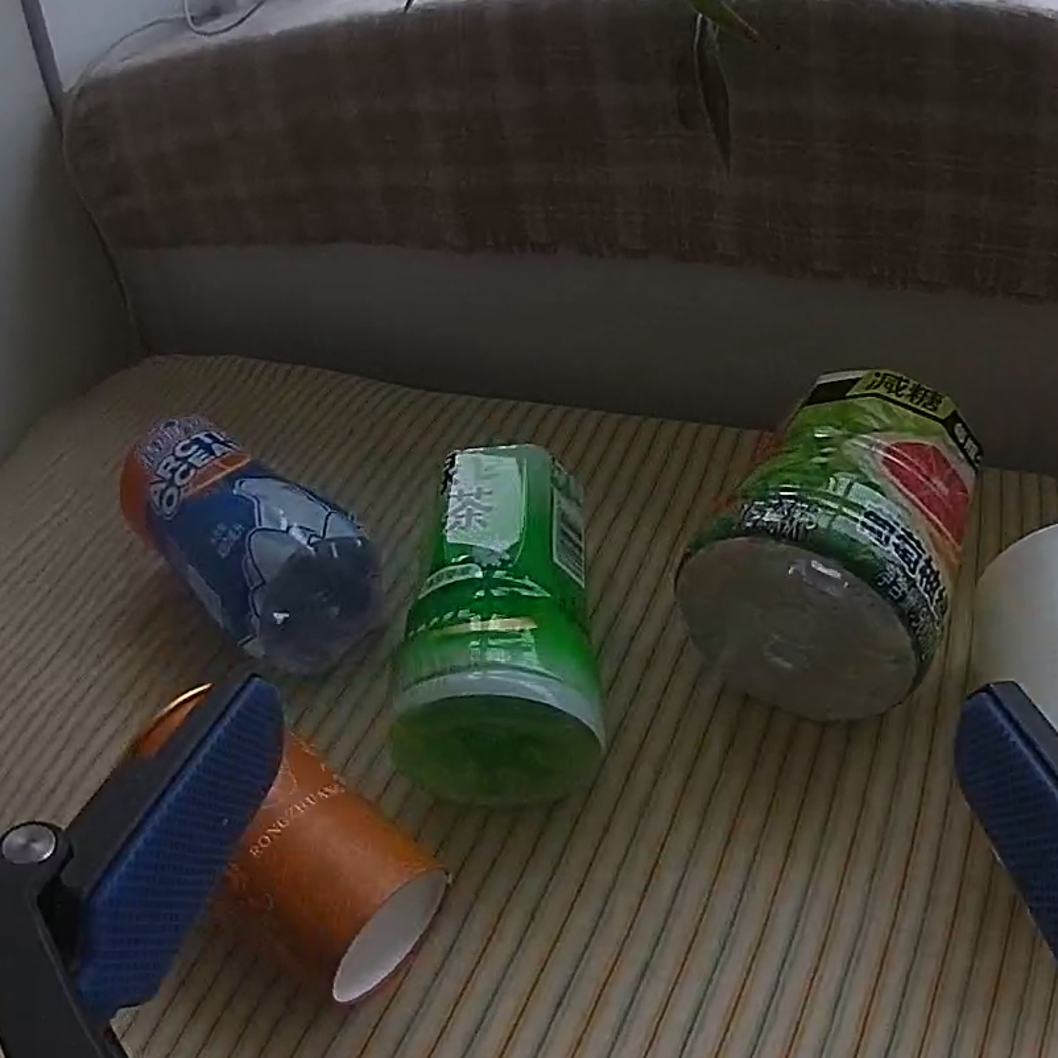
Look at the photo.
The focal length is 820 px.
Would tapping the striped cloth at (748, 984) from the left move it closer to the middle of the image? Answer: no
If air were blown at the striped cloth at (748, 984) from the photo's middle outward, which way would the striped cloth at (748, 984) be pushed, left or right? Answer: right
